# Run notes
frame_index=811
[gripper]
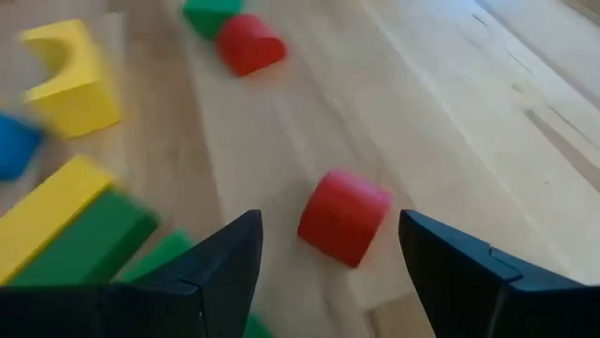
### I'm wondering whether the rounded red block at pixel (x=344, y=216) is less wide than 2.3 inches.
yes

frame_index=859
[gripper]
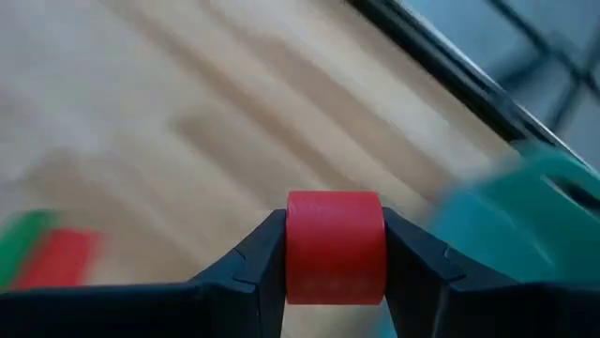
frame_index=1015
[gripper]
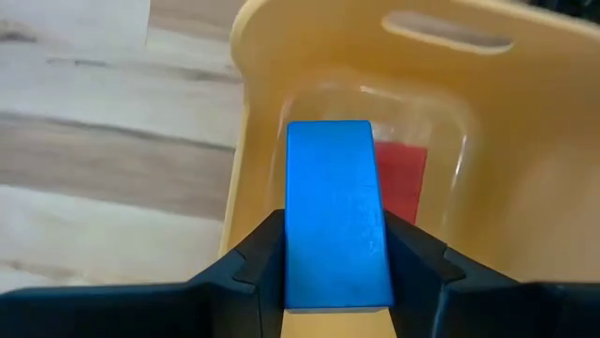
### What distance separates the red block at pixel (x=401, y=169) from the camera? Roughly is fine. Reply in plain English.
In camera coordinates, the red block at pixel (x=401, y=169) has a depth of 6 inches.

